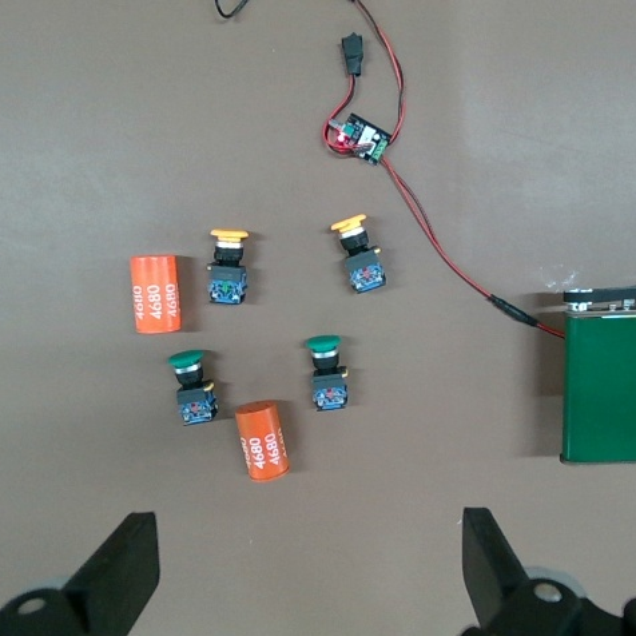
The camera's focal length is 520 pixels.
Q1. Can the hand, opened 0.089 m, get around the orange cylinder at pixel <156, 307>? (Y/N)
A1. Y

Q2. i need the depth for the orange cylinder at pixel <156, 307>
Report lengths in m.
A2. 0.54 m.

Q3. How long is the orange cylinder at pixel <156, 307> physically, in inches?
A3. Around 3 in long.

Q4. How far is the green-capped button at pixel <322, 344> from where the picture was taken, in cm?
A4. Estimated at 55 cm.

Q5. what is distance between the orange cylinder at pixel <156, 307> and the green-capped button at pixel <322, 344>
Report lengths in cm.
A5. ~18 cm

